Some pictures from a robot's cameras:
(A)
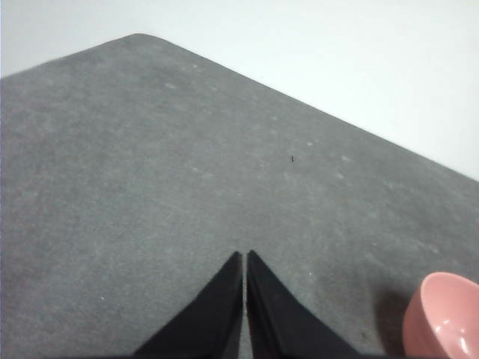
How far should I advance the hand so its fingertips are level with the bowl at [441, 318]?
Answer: 5.0 inches
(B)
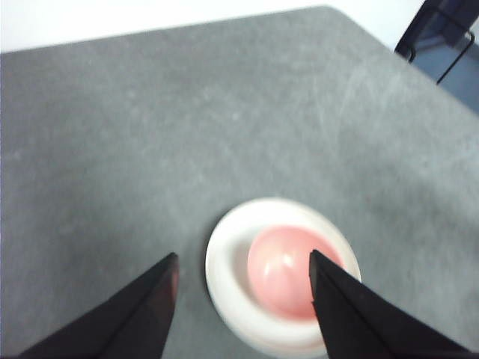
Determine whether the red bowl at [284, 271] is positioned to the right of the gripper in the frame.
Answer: Yes
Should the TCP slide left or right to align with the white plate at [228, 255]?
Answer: Left
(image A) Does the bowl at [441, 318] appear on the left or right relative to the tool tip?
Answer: Right
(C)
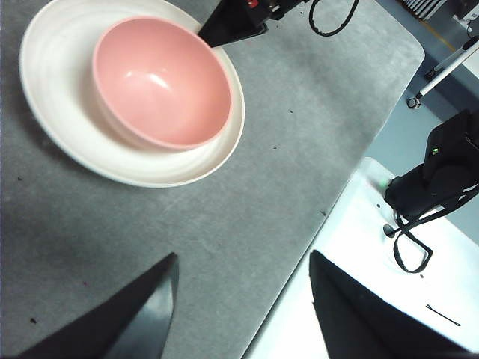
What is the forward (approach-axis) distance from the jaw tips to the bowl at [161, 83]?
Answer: 11.9 inches
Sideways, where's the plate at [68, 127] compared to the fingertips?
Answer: Left by 6.5 inches
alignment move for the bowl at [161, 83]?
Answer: Left by 3.8 inches and up by 1.5 inches
